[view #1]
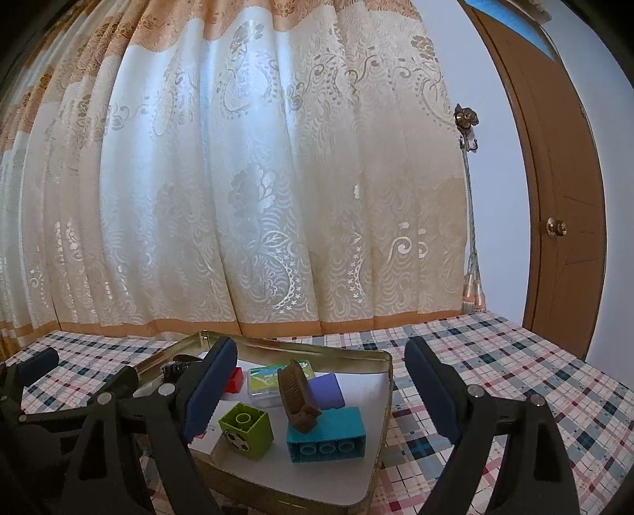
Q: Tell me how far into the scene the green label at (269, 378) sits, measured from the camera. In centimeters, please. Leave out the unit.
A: 25.7
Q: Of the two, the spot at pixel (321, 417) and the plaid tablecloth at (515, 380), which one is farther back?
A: plaid tablecloth at (515, 380)
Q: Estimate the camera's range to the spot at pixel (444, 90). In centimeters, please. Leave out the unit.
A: 33.3
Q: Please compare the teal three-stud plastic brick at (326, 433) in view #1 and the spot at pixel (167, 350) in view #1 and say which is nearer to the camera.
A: teal three-stud plastic brick at (326, 433) in view #1
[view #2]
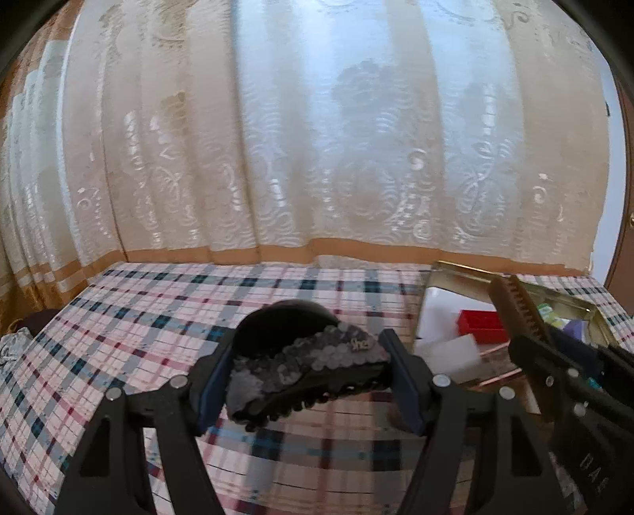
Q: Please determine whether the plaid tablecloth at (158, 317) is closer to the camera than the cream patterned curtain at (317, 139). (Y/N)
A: Y
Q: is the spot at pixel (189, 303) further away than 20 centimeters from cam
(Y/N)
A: Y
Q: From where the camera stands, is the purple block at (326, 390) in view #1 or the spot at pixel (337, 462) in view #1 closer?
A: spot at pixel (337, 462) in view #1
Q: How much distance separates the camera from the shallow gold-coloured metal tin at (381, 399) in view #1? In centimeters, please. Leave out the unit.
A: 23.7
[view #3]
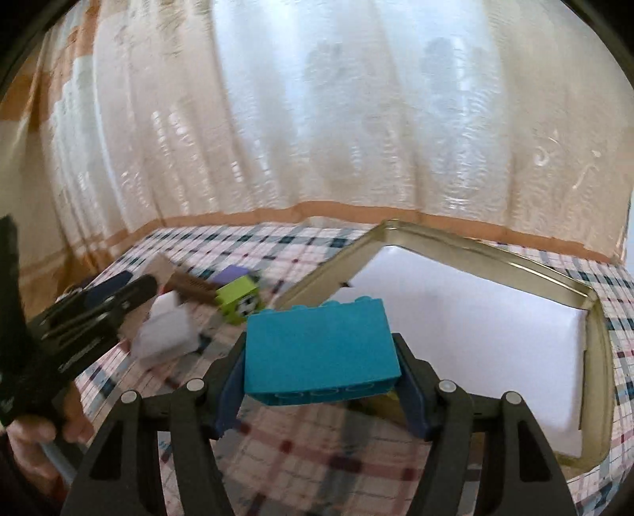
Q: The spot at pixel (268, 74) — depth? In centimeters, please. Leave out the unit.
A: 28.2
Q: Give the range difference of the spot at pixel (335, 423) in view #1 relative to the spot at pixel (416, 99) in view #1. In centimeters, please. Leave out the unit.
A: -16.1
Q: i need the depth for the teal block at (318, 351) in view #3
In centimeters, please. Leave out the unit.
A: 9.4
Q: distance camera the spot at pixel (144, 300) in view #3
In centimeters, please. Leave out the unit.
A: 15.0
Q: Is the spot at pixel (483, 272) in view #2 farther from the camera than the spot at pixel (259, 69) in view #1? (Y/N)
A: N
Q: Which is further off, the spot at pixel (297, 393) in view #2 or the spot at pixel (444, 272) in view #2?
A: spot at pixel (444, 272) in view #2
